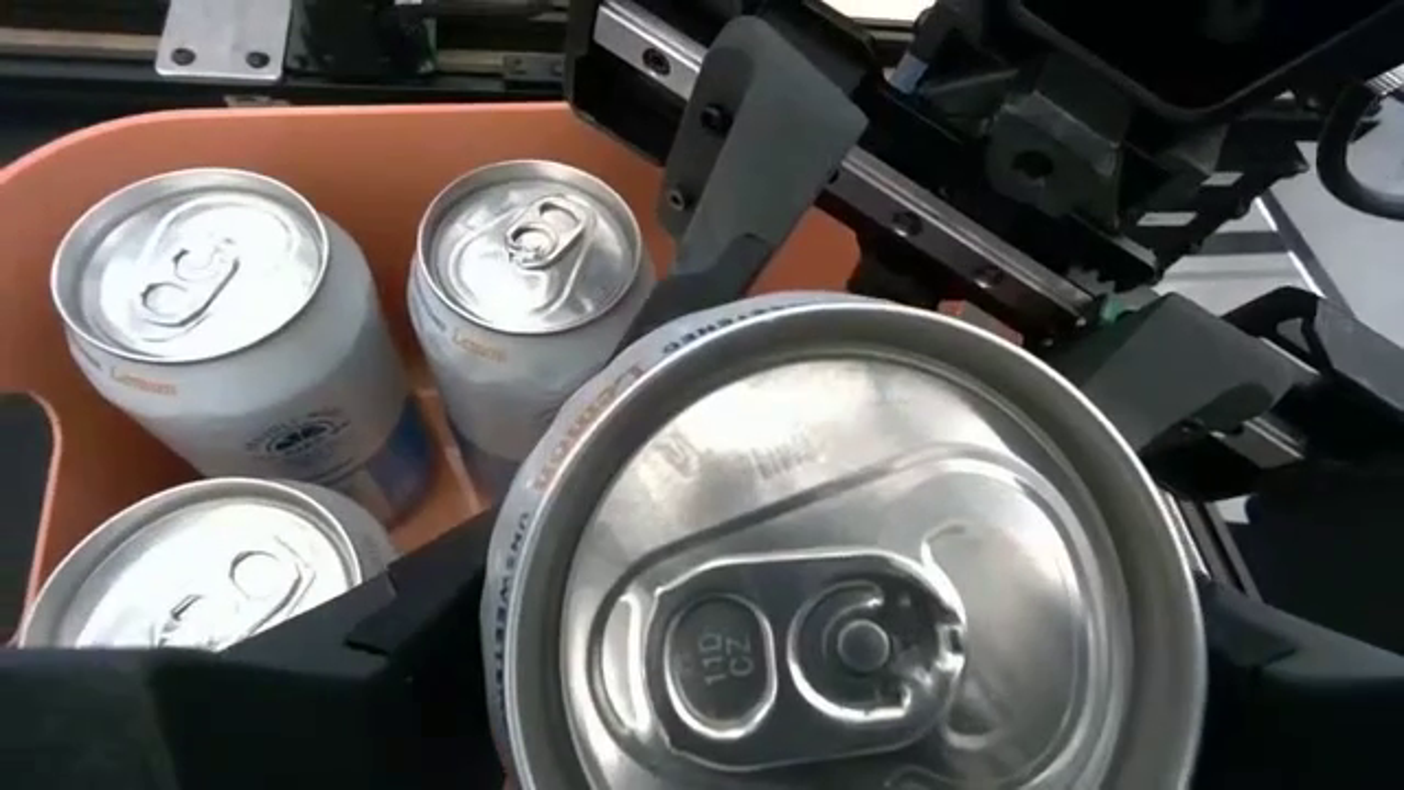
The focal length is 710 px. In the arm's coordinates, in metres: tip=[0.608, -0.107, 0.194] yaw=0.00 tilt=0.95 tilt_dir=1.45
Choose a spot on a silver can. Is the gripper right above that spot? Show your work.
Silver can: at (216, 303)
Where the gripper would land: (774, 526)
Error right in the image ≈ -0.114 m
Error up in the image ≈ 0.059 m
Image right, in the arm's axes = (cos(yaw), sin(yaw)) = (cos(0.00), sin(0.00)) = (1.000, 0.000)
Image up, in the arm's axes = (-sin(yaw), cos(yaw)) = (0.000, 1.000)
Move = error right * image right + error up * image up = -0.114 * (1.000, 0.000) + 0.059 * (0.000, 1.000) = (-0.114, 0.059) m
Target = tip + move = (0.608, -0.107) + (-0.114, 0.059) = (0.494, -0.048) m
Distance to move = sqrt((-0.114)^2 + 0.059^2) = 0.128 m
Lined up (within 0.02 m)? 0.128 >= 0.02, so no
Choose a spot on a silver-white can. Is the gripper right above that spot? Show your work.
Silver-white can: at (534, 271)
Where the gripper would land: (774, 526)
Error right in the image ≈ -0.048 m
Error up in the image ≈ 0.079 m
Image right, in the arm's axes = (cos(yaw), sin(yaw)) = (cos(0.00), sin(0.00)) = (1.000, 0.000)
Image up, in the arm's axes = (-sin(yaw), cos(yaw)) = (0.000, 1.000)
Move = error right * image right + error up * image up = -0.048 * (1.000, 0.000) + 0.079 * (0.000, 1.000) = (-0.048, 0.079) m
Target = tip + move = (0.608, -0.107) + (-0.048, 0.079) = (0.560, -0.028) m
Distance to move = sqrt((-0.048)^2 + 0.079^2) = 0.092 m
Lined up (within 0.02 m)? 0.092 >= 0.02, so no
